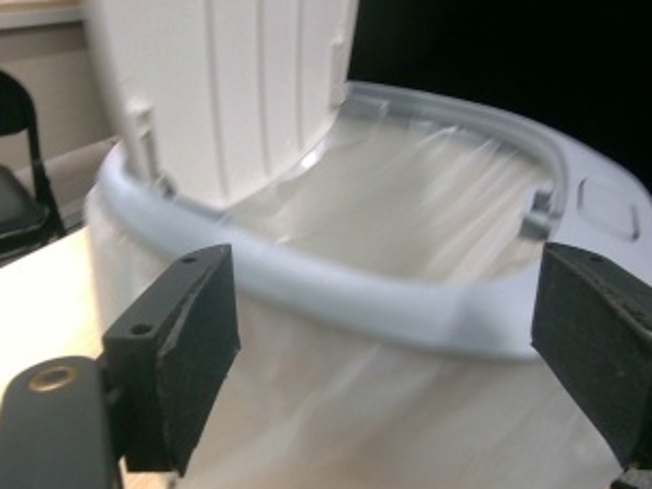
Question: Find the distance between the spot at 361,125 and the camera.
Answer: 0.278 m

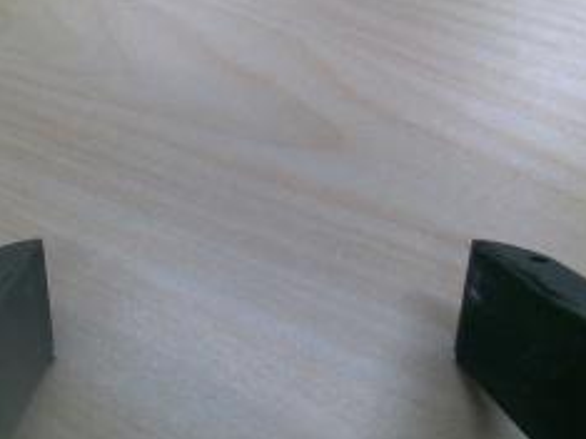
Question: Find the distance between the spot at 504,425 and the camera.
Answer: 0.106 m

